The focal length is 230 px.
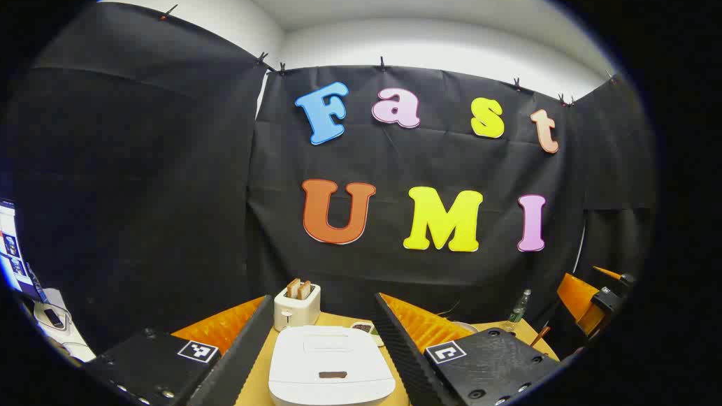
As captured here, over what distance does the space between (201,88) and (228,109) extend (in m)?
0.175

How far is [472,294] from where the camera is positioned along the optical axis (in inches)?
31.78

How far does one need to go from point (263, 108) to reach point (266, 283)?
967 mm

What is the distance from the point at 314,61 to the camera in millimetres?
1222

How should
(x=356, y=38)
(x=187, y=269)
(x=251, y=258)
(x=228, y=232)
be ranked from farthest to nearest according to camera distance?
(x=356, y=38)
(x=251, y=258)
(x=228, y=232)
(x=187, y=269)

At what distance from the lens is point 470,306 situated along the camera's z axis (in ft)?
2.627

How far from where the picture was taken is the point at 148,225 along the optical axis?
480mm

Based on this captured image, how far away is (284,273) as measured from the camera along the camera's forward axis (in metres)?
0.895

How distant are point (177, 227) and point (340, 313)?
77.5cm

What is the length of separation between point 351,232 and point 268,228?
35.8 cm

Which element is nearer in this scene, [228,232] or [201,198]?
[201,198]

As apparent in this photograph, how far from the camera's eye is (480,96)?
0.846m

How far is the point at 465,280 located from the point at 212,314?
109.7 cm

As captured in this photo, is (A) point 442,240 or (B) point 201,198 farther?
(A) point 442,240

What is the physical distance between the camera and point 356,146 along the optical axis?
92.4 centimetres

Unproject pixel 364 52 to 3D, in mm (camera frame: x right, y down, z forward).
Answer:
(67, -1147, 1185)

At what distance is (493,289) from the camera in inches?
31.15

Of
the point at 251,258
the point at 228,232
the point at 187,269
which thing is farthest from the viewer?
the point at 251,258

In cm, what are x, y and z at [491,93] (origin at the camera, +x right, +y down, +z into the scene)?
(66.9, -59.9, 83.7)

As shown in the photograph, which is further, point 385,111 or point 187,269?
point 385,111

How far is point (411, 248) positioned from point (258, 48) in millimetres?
1719

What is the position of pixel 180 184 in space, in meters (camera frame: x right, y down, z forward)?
(-0.633, -0.072, 0.597)

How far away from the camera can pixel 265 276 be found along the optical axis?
90.0 cm
